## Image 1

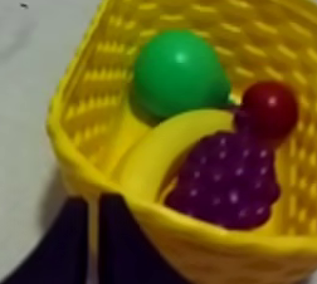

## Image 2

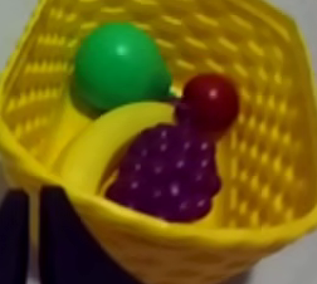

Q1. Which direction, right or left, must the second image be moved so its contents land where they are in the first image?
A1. right

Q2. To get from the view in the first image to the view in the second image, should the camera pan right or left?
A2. right

